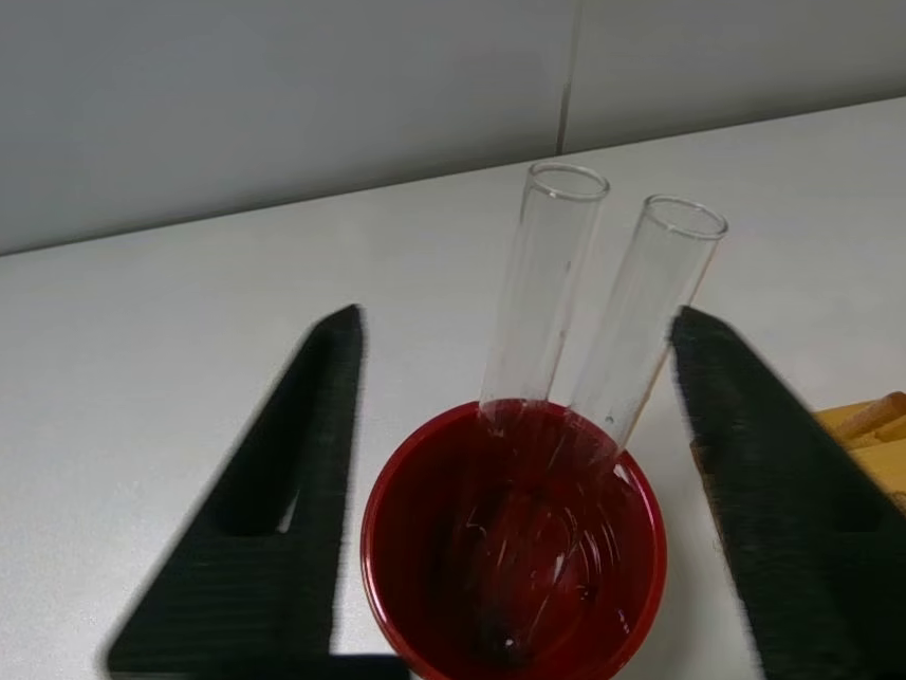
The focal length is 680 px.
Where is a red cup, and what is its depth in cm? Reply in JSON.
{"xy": [575, 604], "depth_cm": 22.6}
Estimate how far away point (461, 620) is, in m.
0.23
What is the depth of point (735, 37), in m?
0.31
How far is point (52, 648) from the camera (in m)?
0.26
